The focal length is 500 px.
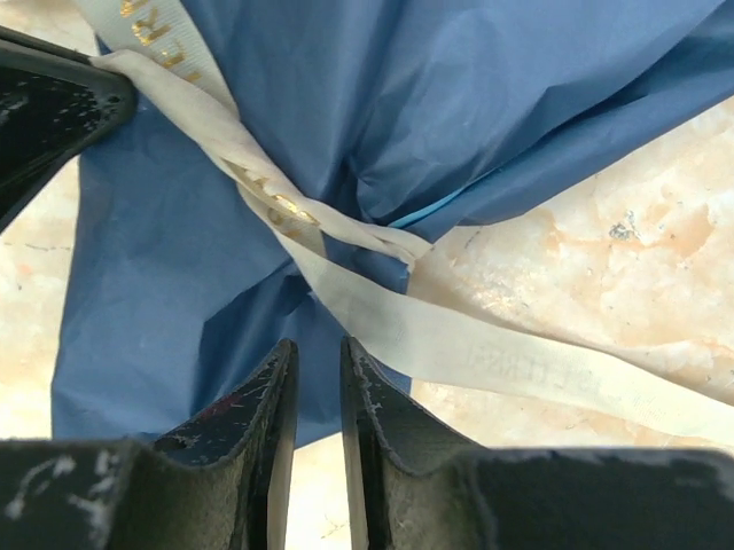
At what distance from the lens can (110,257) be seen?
15.6 centimetres

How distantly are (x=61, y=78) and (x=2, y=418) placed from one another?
0.17m

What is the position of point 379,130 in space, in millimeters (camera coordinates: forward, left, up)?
(150, -3, 44)

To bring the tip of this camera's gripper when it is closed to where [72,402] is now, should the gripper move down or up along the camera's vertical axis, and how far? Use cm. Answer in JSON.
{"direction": "down", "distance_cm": 2.3}

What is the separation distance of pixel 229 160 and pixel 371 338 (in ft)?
0.23

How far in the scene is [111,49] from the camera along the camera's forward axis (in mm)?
141

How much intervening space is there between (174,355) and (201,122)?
0.07m

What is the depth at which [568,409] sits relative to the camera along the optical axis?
215 millimetres

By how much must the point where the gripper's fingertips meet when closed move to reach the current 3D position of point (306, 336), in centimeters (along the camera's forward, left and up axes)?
(1.7, 0.6, 0.1)

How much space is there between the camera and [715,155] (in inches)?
7.79

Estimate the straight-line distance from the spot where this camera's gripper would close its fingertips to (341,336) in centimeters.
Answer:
1.5

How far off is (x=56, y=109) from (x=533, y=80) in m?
0.13

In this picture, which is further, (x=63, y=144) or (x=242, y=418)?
(x=63, y=144)

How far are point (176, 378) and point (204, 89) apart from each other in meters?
0.09

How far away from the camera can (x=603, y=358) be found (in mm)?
211

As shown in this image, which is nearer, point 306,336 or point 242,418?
point 242,418

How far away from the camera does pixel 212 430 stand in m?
0.08

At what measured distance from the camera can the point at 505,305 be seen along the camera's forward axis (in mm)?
207

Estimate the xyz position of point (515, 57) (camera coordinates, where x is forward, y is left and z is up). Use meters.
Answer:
(0.141, -0.041, 0.060)

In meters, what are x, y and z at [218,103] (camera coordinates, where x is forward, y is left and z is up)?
(0.148, 0.045, 0.052)

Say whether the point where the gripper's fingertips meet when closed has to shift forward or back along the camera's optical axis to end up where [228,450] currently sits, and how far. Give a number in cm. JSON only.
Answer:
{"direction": "back", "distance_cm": 8.0}

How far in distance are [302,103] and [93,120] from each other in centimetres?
6.2

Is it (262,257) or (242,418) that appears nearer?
(242,418)

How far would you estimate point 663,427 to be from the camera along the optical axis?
21.6 centimetres

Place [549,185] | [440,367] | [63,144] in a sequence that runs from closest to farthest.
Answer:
[63,144]
[549,185]
[440,367]

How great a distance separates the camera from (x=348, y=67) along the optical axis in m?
0.13

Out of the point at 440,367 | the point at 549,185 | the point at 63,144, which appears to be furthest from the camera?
the point at 440,367
